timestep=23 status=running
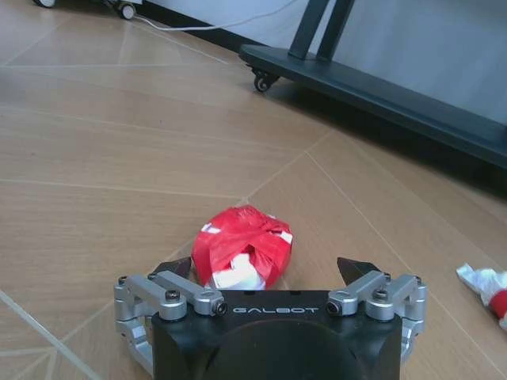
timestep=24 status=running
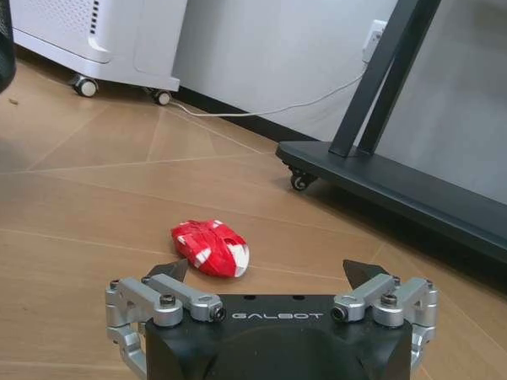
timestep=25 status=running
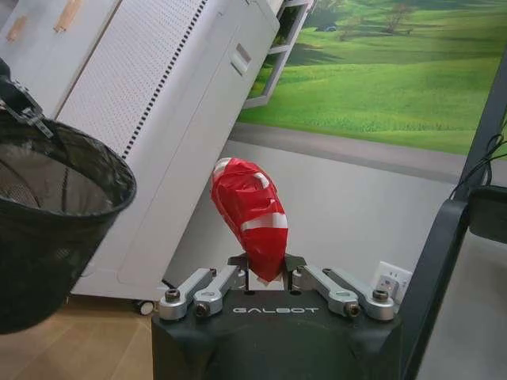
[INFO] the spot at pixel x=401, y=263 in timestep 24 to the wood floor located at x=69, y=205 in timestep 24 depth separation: 0.131m
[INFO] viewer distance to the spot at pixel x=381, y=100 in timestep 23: 0.577m
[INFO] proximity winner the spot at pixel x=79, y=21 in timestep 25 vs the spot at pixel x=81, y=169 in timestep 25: the spot at pixel x=81, y=169 in timestep 25
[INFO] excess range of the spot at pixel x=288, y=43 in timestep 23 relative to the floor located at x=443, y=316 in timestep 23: 0.787m
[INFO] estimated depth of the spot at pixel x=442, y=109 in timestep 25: 0.882m
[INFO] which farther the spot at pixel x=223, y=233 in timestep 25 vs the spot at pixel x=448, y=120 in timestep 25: the spot at pixel x=223, y=233 in timestep 25
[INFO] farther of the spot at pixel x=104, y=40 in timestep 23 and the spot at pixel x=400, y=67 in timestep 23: the spot at pixel x=400, y=67 in timestep 23
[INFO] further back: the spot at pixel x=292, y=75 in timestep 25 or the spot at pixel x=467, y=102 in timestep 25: the spot at pixel x=292, y=75 in timestep 25
